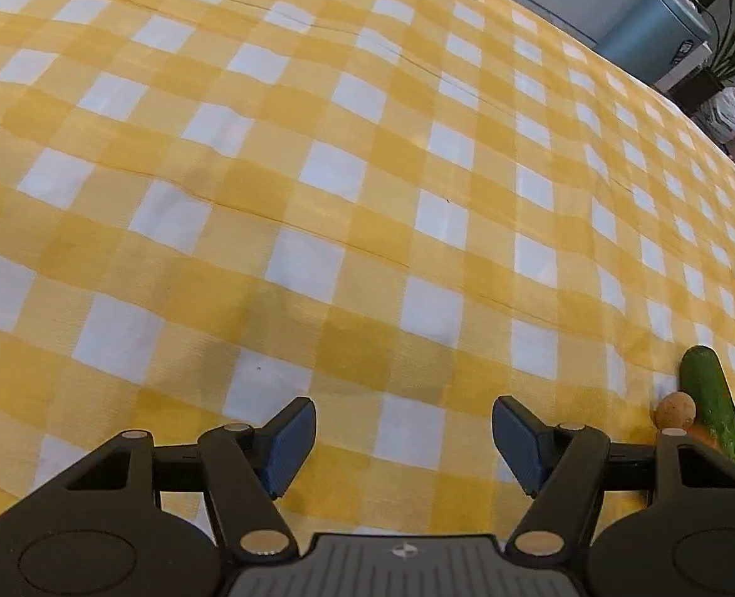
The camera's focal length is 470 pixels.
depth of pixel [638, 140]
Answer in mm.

381 millimeters from the camera.

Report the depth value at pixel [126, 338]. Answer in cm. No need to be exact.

The depth is 17 centimeters.

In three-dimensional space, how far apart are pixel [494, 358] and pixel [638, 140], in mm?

311 millimeters or so.

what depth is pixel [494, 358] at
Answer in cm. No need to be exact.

23 centimeters.

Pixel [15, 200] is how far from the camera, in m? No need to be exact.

Somewhere near 0.16 meters.

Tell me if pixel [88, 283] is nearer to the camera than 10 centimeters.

nope

